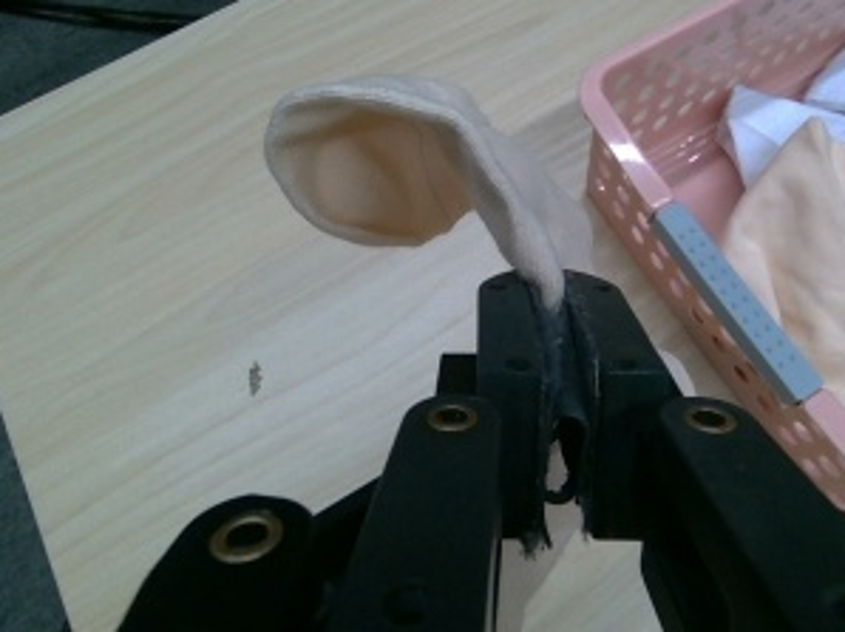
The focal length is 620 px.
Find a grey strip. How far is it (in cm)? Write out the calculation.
Location: (735, 304)
Edge pixels: (659, 208), (808, 397)
Apparent span = sqrt((808 - 659)^2 + (397 - 208)^2) = 241 px
Real span: about 7.9 cm
Distance = focal length * real span / apparent span = 620 * 7.9 / 241 = 20.3 cm
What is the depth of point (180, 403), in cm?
28.9
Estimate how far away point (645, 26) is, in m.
0.354
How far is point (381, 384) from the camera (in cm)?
28.8
